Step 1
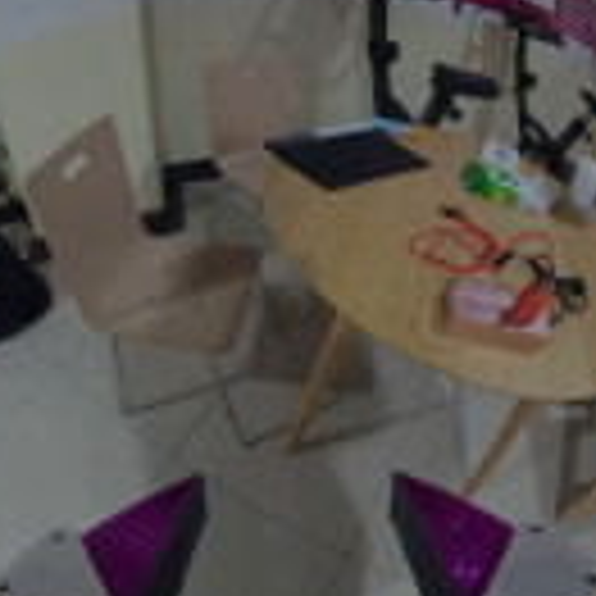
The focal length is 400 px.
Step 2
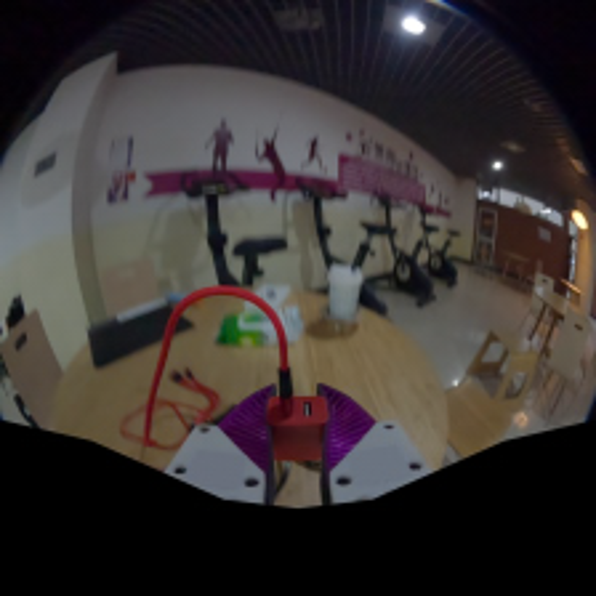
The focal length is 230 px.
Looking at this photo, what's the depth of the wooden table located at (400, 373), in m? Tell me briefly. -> I'd say 0.425 metres.
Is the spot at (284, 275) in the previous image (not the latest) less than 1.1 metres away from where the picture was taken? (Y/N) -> N
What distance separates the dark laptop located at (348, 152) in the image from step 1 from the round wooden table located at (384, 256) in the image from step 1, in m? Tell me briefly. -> Around 0.362 metres.
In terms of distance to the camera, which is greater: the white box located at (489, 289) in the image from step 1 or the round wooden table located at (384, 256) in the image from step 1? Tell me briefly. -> I think the round wooden table.
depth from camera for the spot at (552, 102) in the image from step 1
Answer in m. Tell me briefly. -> It's about 2.497 metres away.
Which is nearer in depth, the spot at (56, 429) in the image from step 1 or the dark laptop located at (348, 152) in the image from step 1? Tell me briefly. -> The dark laptop located at (348, 152) in the image from step 1 is nearer the lens.
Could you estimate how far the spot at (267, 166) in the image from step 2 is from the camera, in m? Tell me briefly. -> That's 2.087 metres.
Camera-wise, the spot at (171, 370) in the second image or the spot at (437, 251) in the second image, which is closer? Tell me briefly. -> The spot at (171, 370) in the second image, by the look of it.
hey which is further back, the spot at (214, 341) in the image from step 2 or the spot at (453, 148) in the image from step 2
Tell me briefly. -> Looks like the spot at (453, 148) in the image from step 2.
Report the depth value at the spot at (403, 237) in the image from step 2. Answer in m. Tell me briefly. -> It's 3.873 metres away.
